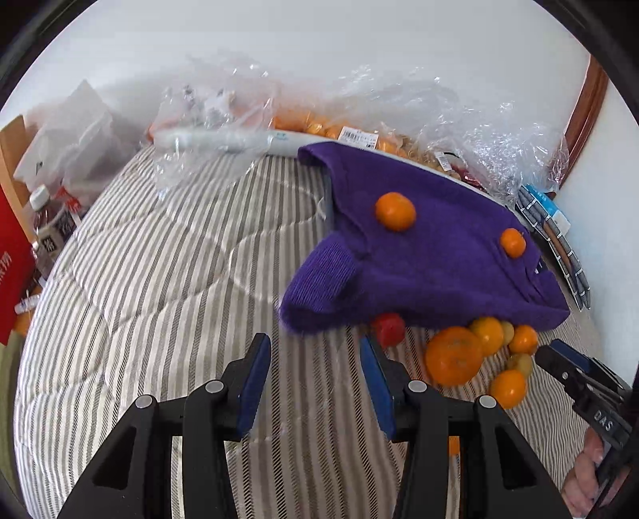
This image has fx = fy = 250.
<question>Find the real distance, not the image one, between the point at x=377, y=97 and the point at x=157, y=115. No need to be exact. Tell me briefly.</question>
<answer>Roughly 0.34 meters in a straight line.</answer>
<question>Would the point at x=502, y=222 be farther from the viewpoint than the point at x=157, y=115?</question>
<answer>Yes</answer>
<question>Could you tell me how far apart the point at x=196, y=126 and the point at x=260, y=123 really are? No need to be exact. Tell me briefly.</question>
<answer>Looks like 0.07 meters.</answer>
<question>Identify whichever of the point at x=377, y=97 and the point at x=395, y=199 lies farther from the camera. Answer in a sentence.</question>
<answer>The farther one is the point at x=377, y=97.</answer>
<question>Give me the depth of the point at x=196, y=126. No need to be exact. Answer in a sentence.</question>
<answer>I'd say 0.20 meters.</answer>
